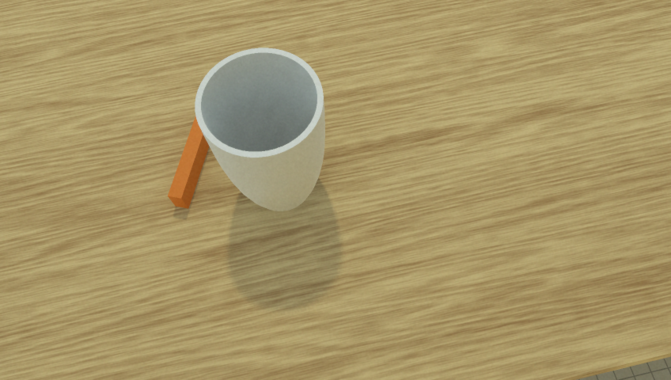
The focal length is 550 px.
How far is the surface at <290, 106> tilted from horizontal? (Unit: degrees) 86 degrees
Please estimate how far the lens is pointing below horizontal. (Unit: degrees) 66 degrees
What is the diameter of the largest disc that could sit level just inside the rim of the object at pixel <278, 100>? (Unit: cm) 6 centimetres
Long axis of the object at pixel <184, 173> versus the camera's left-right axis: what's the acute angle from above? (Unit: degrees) 79 degrees
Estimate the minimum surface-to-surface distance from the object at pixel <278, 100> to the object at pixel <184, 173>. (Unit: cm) 3 centimetres
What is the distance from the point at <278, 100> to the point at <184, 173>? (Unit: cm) 9 centimetres
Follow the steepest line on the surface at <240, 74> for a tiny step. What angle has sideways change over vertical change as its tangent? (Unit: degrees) 1 degree
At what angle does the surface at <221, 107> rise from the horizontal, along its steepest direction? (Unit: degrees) 88 degrees
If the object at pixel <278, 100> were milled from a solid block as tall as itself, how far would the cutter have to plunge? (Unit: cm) 10 centimetres
